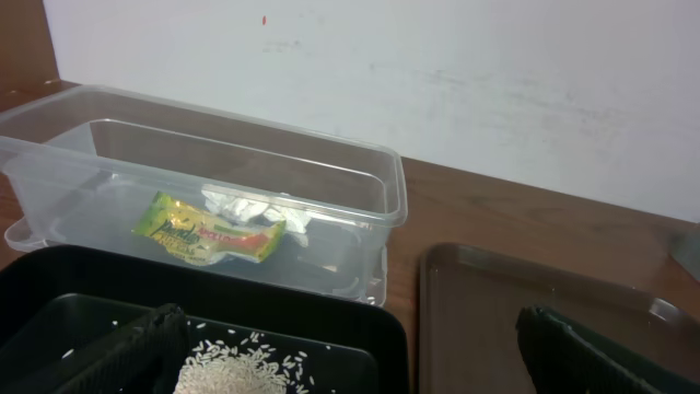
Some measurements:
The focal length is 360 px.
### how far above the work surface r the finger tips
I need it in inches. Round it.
The drop is 6 in.

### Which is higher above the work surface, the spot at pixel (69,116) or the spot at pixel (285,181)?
The spot at pixel (69,116) is higher.

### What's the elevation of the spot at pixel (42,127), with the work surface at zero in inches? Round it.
Its height is 3 in.

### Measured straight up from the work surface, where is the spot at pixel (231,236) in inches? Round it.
It's 2 in up.

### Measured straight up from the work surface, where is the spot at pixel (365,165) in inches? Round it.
Its height is 3 in.

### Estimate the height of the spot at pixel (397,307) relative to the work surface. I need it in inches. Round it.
Its height is 0 in.

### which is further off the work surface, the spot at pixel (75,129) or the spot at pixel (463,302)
It's the spot at pixel (75,129).

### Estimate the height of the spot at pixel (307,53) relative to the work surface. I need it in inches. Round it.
It's 5 in up.

